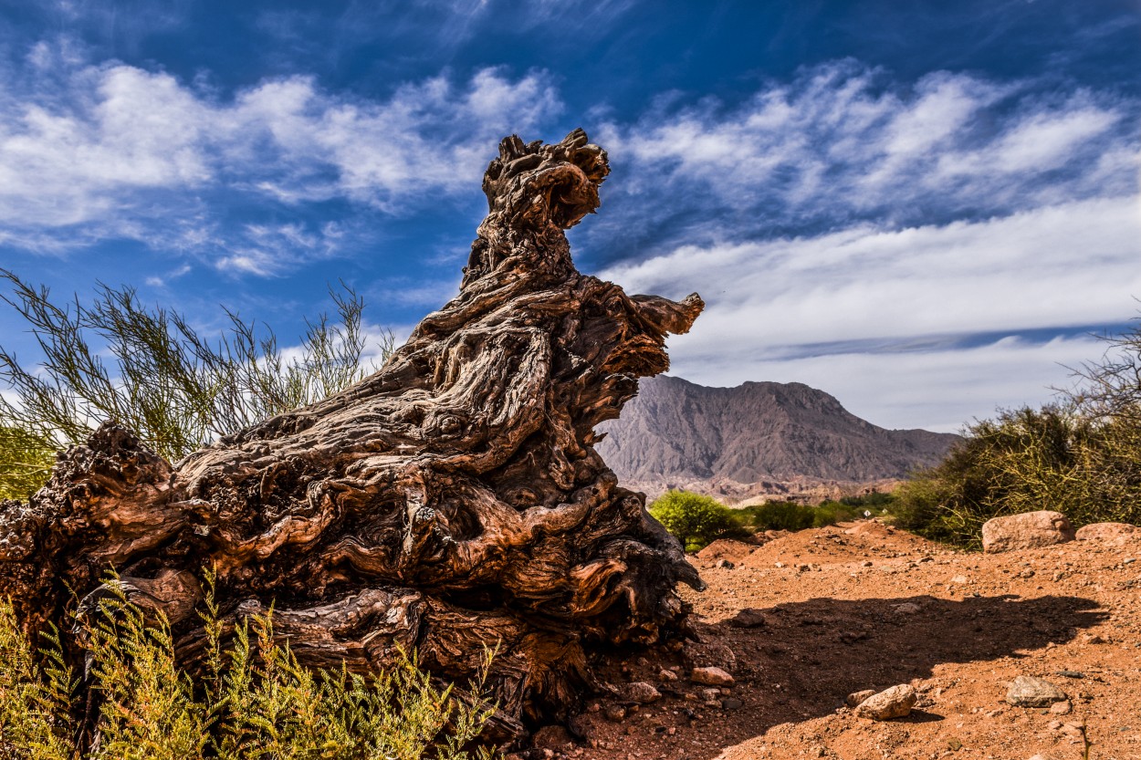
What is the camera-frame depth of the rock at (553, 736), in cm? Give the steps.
Opposite edges: (532, 737), (570, 737)
Actual size across the view ≈ 29.8 cm
Size in pixels = 570 - 532 = 38 px
Focal length ≈ 670 px
Depth = focal length · actual size / size in pixels = 670 · 29.8 / 38 = 525.4 cm
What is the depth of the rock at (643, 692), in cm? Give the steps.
Opposite edges: (619, 693), (661, 693)
Actual size across the view ≈ 36.3 cm
Size in pixels = 661 - 619 = 42 px
Depth = focal length · actual size / size in pixels = 670 · 36.3 / 42 = 579.1 cm
